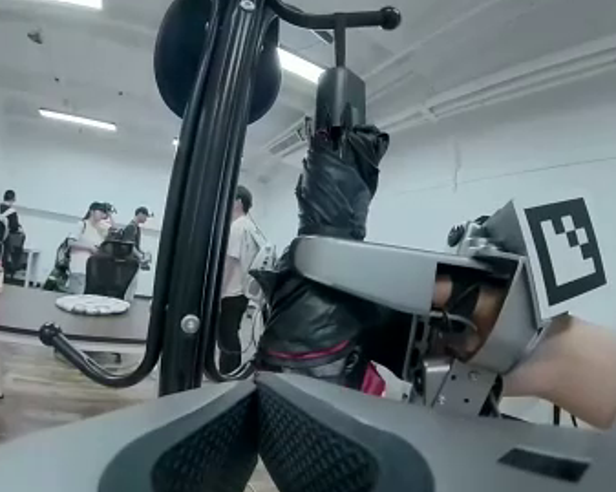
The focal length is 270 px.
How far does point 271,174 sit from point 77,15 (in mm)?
4014

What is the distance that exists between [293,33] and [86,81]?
306.2cm

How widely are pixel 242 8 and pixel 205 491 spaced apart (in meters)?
0.288

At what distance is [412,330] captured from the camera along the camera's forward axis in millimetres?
198

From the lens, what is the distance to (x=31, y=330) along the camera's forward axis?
70.9cm

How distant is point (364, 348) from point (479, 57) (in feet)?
10.952

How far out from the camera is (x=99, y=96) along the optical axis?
3.208m

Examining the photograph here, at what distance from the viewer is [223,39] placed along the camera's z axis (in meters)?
0.179

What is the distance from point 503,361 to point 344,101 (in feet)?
0.606

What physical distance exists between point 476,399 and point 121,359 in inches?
111.11

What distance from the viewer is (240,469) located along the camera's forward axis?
87 mm

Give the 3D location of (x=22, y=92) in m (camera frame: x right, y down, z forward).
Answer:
(-4.329, -2.428, 2.549)

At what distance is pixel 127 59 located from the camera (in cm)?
266.5

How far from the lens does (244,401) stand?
0.091 m

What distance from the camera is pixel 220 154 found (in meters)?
0.180

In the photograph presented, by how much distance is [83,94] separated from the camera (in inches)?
120.85

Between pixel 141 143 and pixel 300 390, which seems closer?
pixel 300 390

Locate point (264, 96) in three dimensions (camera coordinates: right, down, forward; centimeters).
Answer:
(-4.0, -14.7, 24.6)

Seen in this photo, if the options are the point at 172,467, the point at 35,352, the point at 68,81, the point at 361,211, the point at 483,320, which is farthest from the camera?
the point at 68,81

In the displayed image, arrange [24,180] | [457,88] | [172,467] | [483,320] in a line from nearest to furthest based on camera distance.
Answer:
[172,467]
[483,320]
[457,88]
[24,180]

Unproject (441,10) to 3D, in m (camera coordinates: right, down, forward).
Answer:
(1.374, -2.230, 2.089)

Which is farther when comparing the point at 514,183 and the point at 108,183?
the point at 108,183
